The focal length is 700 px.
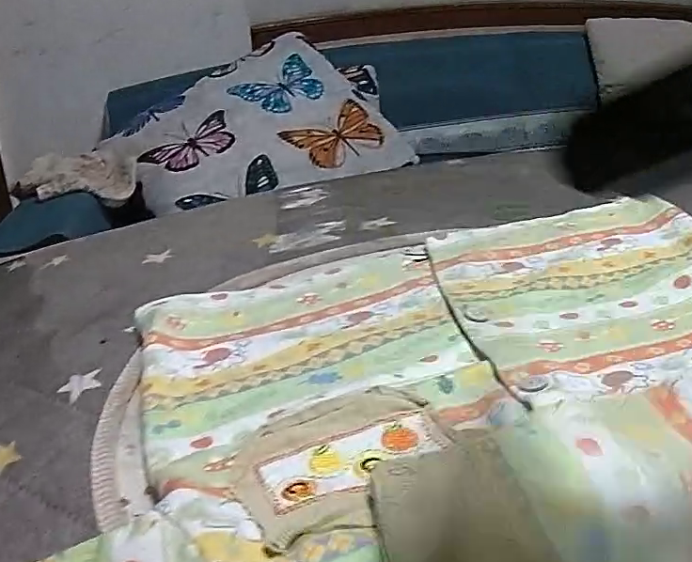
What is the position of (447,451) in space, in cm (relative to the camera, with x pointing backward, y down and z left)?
(-22.3, 5.6, -3.3)

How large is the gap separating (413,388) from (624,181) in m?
0.18

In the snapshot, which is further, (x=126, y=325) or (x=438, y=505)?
(x=126, y=325)

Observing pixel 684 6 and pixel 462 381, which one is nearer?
pixel 462 381

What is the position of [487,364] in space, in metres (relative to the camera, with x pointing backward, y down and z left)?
(-0.289, 0.035, -0.059)

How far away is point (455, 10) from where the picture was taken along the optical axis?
222.7 centimetres

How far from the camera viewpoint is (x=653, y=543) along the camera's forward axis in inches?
6.30

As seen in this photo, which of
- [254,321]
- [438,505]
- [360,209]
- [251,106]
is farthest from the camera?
[251,106]

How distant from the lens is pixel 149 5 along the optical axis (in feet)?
5.99

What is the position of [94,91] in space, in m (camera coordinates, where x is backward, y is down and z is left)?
(-1.873, -0.561, 0.731)

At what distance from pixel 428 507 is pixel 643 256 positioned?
0.24 metres

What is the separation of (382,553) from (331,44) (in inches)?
77.31

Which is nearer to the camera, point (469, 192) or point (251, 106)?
point (469, 192)

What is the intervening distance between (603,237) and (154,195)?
4.059ft

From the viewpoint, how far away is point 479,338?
308 mm

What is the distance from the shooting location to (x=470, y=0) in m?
2.42

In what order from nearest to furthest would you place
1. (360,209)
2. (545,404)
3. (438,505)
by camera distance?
(438,505), (545,404), (360,209)

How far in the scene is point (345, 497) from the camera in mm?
221

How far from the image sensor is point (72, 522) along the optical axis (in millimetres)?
236

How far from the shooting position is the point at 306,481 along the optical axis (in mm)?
235

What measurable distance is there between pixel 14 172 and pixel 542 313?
192.9 centimetres

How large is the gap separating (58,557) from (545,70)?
6.493ft

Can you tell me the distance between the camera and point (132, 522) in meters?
0.21
